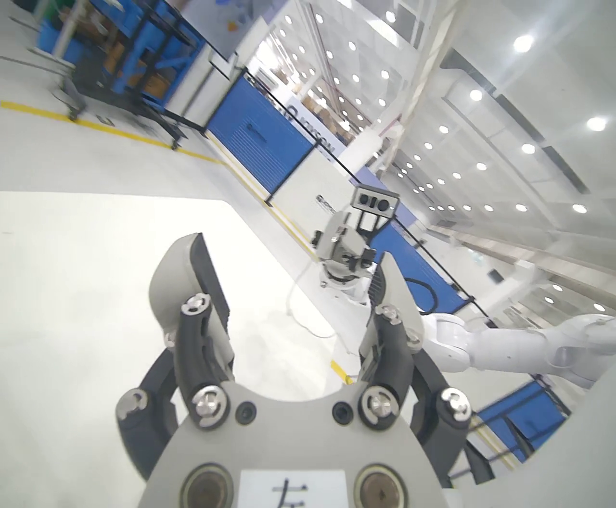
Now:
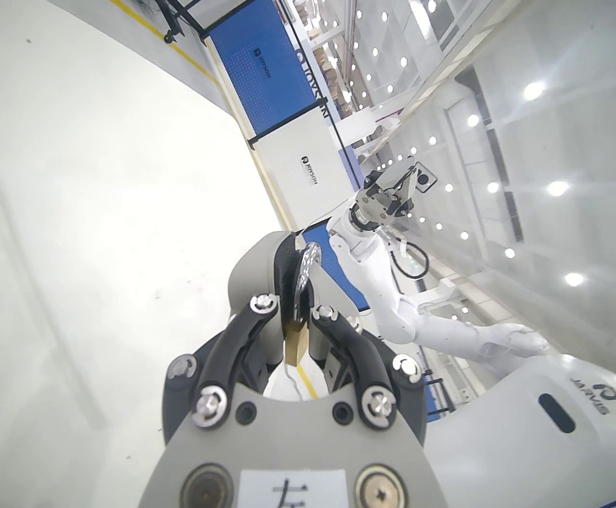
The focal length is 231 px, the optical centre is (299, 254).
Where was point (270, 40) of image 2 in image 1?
[257, 112]
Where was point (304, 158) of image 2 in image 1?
[319, 197]
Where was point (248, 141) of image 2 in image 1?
[264, 201]
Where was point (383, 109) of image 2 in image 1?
[382, 123]
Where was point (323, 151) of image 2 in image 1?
[334, 185]
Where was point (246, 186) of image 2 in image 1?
[243, 258]
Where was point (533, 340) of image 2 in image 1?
[615, 330]
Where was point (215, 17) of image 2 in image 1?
[208, 112]
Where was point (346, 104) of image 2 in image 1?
[346, 132]
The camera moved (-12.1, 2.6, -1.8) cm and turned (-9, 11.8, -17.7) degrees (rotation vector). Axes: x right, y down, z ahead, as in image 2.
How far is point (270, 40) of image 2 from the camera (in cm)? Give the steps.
Match in image 1: (257, 112)
Lens distortion: too large to triangulate
Estimated depth ≈ 277.5 cm
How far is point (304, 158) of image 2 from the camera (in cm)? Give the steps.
Match in image 1: (319, 197)
Lens distortion: small
With the camera's turn undone = (319, 197) rotated by (9, -11.8, 17.7) degrees = (295, 159)
Disparity in x = 295 - 304 = -9 px, too small to triangulate
Estimated depth ≈ 314.7 cm
